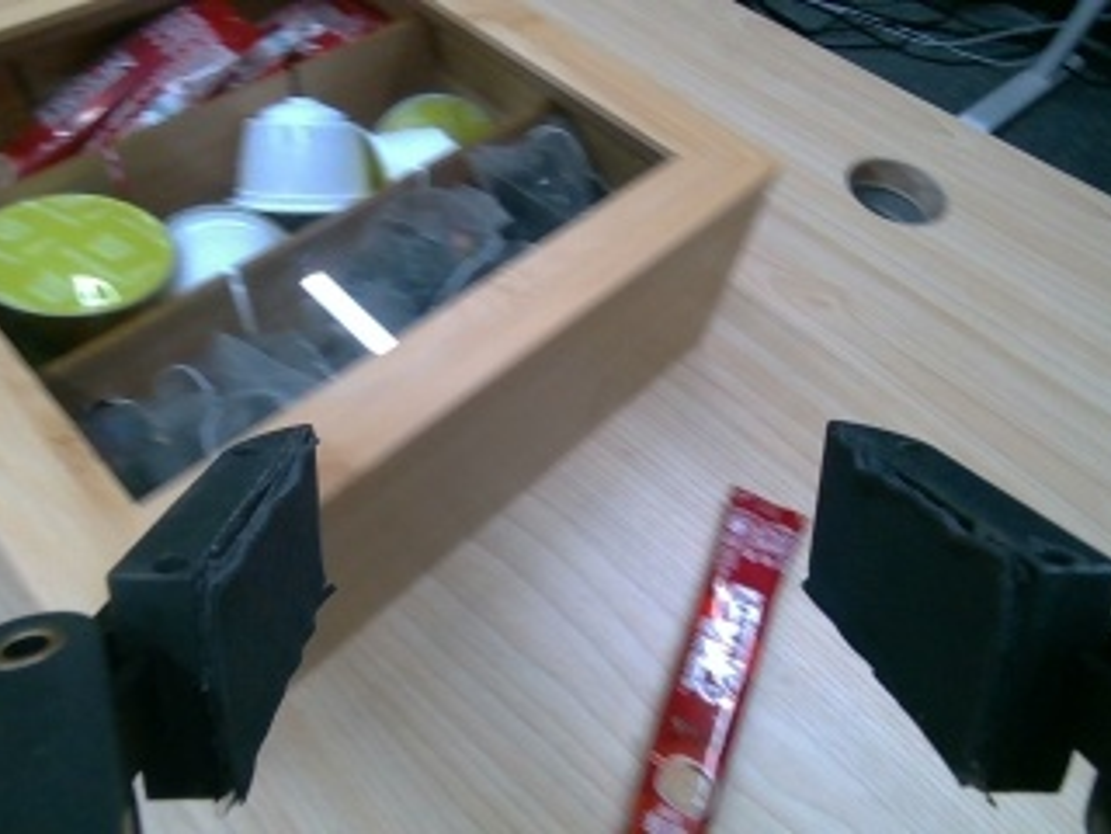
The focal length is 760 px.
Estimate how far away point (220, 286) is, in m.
0.209
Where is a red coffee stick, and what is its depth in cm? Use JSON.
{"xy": [762, 529], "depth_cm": 24.9}
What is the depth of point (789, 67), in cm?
42.6
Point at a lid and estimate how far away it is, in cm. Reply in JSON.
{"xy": [67, 251], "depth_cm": 21.4}
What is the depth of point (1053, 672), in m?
0.066
